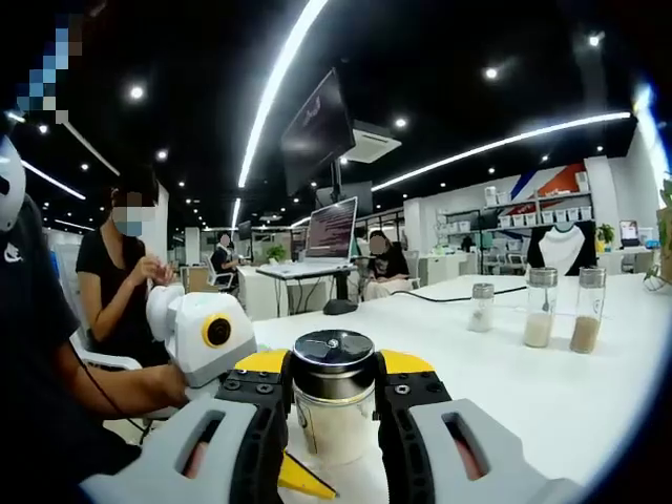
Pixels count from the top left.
Q: Range to the spot at 499,297? (Unit: m)
A: 0.53 metres
Q: What's the z-distance of the spot at 420,219 from the camera? (Unit: m)
A: 5.38 metres
Q: Find the real distance, not the image one, between the spot at 420,219 and the spot at 231,137. (Unit: m)
A: 4.69 metres
Q: Find the distance between the spot at 382,221 and the camera. (Unit: m)
A: 5.85 metres
Q: Please tell me the depth of the spot at 268,230 as seen from the camera. (Unit: m)
A: 5.72 metres
Q: What is the distance between the spot at 268,230 and the spot at 487,288, measured point to point? (Unit: m)
A: 5.79 metres
